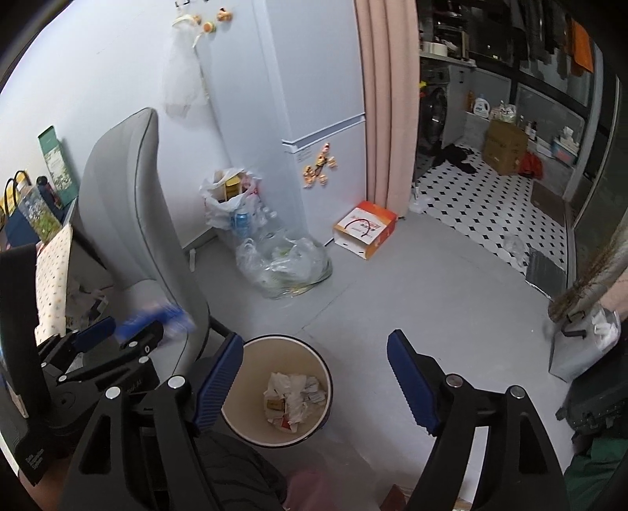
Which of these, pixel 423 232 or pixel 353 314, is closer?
pixel 353 314

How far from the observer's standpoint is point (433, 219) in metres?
1.261

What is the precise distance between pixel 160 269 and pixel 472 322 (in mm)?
1099

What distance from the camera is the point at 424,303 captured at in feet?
3.124

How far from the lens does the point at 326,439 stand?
2.216ft

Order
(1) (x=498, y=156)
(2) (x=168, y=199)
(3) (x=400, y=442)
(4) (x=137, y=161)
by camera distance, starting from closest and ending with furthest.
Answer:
(4) (x=137, y=161) < (3) (x=400, y=442) < (2) (x=168, y=199) < (1) (x=498, y=156)

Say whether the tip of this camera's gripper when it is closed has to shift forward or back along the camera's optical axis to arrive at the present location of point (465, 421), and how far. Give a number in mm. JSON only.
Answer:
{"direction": "back", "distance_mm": 78}

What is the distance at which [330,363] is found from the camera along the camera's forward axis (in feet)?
2.804

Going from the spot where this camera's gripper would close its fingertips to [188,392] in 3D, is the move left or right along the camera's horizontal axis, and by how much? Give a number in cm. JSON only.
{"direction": "left", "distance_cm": 4.5}

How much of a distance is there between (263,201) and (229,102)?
50.2cm

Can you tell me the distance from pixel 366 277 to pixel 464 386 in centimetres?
102.8

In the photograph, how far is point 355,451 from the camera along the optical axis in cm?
63.5

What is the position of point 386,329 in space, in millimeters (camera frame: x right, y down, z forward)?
(287, 239, 909)

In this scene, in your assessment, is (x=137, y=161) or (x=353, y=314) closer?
(x=137, y=161)

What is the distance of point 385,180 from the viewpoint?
43.36 inches

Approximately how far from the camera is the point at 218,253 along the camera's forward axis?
1.292m

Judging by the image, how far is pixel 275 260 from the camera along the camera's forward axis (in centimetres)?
96.8

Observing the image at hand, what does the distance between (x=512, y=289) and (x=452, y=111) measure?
1.528 metres

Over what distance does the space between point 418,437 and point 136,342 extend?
871mm

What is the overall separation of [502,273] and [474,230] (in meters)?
0.322

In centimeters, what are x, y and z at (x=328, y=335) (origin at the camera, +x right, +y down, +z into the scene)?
(5.8, 26.1, 92.9)

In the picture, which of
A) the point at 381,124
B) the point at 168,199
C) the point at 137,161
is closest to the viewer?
the point at 137,161

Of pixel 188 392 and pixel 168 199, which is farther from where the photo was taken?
pixel 168 199

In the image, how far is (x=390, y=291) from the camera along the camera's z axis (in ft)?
3.331

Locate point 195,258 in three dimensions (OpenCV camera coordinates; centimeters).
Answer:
(-68.9, -6.6, 129.4)

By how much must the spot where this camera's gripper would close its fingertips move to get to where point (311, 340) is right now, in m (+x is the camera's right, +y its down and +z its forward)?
(-0.009, 0.242, 0.796)

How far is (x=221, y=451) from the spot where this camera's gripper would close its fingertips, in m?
0.345
